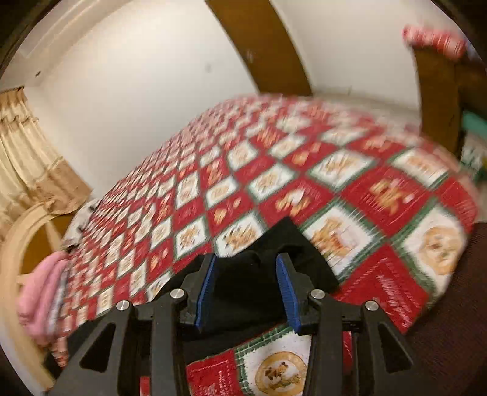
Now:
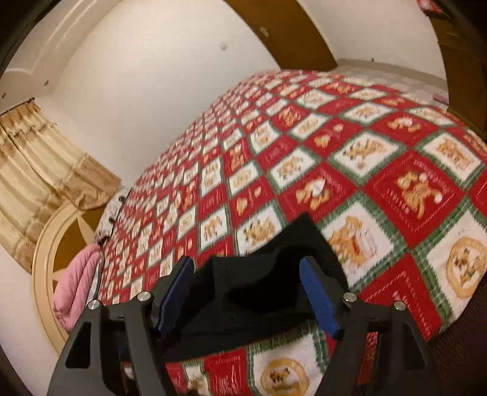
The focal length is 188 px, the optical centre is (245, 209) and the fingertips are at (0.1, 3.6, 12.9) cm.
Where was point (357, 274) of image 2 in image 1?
[341, 263]
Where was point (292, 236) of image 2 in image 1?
[275, 238]
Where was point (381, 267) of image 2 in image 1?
[363, 256]
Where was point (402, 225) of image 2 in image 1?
[377, 221]
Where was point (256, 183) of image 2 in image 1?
[235, 195]
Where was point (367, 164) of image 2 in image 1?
[342, 176]
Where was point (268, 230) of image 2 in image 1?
[249, 235]
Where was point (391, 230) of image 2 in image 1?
[367, 226]
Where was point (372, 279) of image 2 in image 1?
[356, 266]
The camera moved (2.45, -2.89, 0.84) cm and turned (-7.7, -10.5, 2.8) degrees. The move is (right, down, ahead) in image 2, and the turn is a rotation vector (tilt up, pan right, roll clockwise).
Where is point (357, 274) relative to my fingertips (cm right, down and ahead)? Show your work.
Match in image 1: (341, 263)
Lens distortion: too large to triangulate
Estimated depth ≈ 13.5 cm
Right of the camera ≈ 9.8 cm
Down from the camera ≈ 5.6 cm
From the fingertips = (right, down, depth) − fingertips = (9.8, 5.6, 13.5) − (0.1, 3.6, 12.9) = (9.7, 2.0, 0.6) cm
Between the fingers? no
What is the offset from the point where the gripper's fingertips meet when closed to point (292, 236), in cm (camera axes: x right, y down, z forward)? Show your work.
Match in image 1: (275, 238)
Lens distortion: small
Without the rotation = (275, 238) rotated by (7.7, 10.5, -2.8) degrees = (312, 211)
Parallax in y = 211 − 236 = -25 px
Pixels from centre = 211 − 209 = 2 px
Depth = (focal length × move down − pixels from centre × move ahead) ÷ parallax = (188 × (-2.89) − 2 × 0.84) ÷ (-25) = (-543.32 − 1.68) ÷ (-25) = -545 ÷ (-25) = 21.8 cm
Right of the camera ≈ 5.7 cm
Down from the camera ≈ 3.2 cm
From the fingertips = (right, down, depth) − fingertips = (5.7, 3.2, 21.8) − (0.1, 3.6, 12.9) = (5.6, -0.4, 8.9) cm
Between the fingers? no
